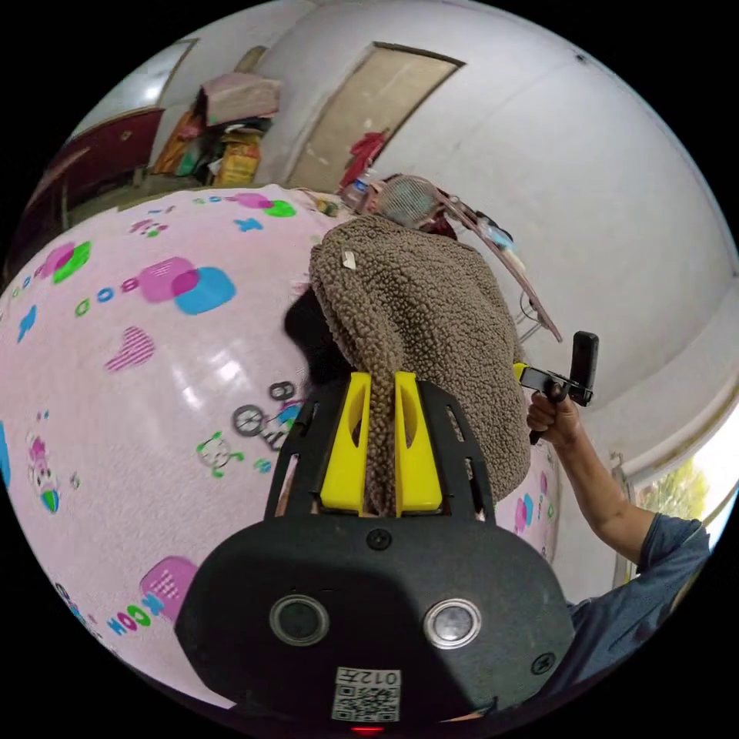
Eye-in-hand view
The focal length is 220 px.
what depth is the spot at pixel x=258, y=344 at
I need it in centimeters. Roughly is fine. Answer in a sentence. Looking through the camera, the spot at pixel x=258, y=344 is about 36 cm away.
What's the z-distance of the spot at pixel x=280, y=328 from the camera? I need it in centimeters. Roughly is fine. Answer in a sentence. In this image, the depth of the spot at pixel x=280, y=328 is roughly 40 cm.
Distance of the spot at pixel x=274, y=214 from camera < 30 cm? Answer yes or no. no
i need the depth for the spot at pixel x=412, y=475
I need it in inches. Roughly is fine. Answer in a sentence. The spot at pixel x=412, y=475 is at a depth of 3 in.
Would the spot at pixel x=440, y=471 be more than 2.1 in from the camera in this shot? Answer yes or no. yes
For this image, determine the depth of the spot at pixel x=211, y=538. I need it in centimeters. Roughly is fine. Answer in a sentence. Along the camera's viewing axis, the spot at pixel x=211, y=538 is 19 cm out.
